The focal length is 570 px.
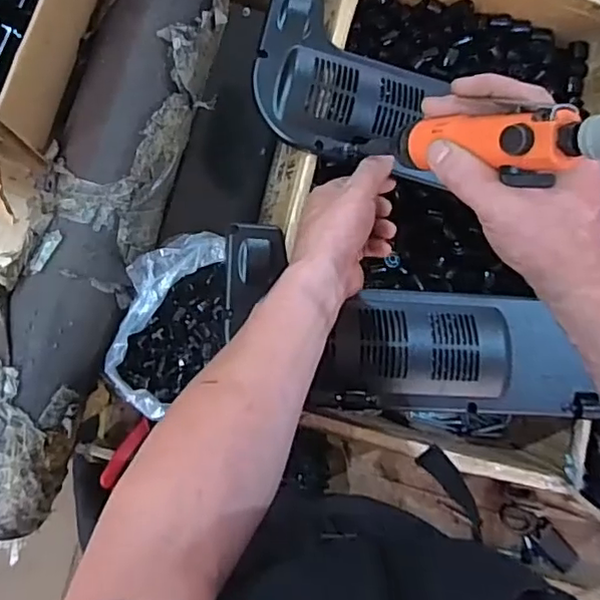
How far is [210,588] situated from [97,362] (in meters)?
0.239

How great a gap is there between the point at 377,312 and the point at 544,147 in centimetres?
24.1

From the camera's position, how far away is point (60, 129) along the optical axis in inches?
20.33

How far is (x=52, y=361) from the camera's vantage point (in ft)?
1.659

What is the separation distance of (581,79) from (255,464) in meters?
0.623

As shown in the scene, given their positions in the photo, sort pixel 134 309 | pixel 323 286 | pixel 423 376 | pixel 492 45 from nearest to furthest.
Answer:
pixel 323 286
pixel 134 309
pixel 423 376
pixel 492 45

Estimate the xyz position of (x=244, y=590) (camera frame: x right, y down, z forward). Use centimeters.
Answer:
(-4.5, 19.4, 43.9)

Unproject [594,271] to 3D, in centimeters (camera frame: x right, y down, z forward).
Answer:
(18.1, -2.4, 41.6)

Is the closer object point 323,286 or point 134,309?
point 323,286

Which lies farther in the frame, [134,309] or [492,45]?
[492,45]

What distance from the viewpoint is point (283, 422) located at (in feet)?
1.489

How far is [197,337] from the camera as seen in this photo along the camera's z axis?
1.909 feet

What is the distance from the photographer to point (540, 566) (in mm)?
893

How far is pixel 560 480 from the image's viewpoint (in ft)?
2.177

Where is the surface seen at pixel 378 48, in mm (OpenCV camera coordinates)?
(93, -305, 684)

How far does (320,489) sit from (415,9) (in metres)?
0.600

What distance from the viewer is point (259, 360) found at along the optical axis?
17.28 inches

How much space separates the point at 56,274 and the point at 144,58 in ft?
0.729

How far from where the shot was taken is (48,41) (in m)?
0.425

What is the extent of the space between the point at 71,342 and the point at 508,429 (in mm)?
500

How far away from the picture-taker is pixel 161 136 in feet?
1.684

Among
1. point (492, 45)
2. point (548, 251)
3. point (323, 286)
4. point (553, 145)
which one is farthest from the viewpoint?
point (492, 45)

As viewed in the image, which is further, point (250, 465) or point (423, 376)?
point (423, 376)
